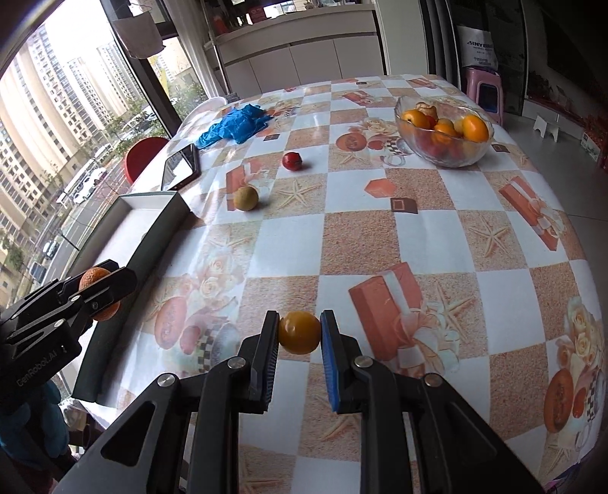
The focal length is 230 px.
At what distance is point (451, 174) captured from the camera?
20.5 centimetres

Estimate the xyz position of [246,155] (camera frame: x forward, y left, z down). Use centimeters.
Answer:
(32.4, 7.8, -15.7)

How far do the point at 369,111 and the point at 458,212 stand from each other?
0.258 metres

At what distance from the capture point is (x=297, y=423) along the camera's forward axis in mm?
124

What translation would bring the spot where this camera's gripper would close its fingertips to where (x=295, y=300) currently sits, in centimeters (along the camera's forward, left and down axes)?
(4.5, 0.4, -0.6)

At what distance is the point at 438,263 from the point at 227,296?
0.176m

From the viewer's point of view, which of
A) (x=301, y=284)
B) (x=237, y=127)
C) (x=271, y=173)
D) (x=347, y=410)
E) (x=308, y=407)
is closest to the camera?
(x=347, y=410)

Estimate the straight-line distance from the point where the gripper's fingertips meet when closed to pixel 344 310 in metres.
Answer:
0.044

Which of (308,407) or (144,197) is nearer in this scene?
(308,407)

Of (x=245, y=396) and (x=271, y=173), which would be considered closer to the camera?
(x=245, y=396)

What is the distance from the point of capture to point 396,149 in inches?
9.80

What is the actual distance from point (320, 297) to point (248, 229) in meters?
0.108

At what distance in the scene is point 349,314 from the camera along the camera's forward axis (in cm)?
15.8

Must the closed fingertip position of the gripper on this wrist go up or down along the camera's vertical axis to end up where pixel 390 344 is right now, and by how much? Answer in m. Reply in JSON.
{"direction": "down", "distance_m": 0.020}

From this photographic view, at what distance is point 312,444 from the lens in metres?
0.113

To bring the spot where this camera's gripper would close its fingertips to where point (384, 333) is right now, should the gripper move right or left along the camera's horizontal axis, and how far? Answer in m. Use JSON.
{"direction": "right", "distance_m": 0.057}

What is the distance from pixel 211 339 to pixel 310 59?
1656mm

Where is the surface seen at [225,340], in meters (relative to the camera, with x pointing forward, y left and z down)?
(0.170, 0.057, 0.063)

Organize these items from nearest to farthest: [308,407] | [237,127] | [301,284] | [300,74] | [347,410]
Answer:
[347,410] → [308,407] → [301,284] → [237,127] → [300,74]

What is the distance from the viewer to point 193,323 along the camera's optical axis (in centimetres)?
18.7

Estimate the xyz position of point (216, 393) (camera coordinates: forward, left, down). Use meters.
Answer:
(0.060, 0.025, 0.041)

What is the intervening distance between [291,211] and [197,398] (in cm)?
19.2

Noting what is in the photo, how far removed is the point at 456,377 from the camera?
0.112 metres

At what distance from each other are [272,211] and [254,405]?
199 millimetres

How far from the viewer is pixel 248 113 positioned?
39.5 centimetres

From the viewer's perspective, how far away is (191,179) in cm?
33.4
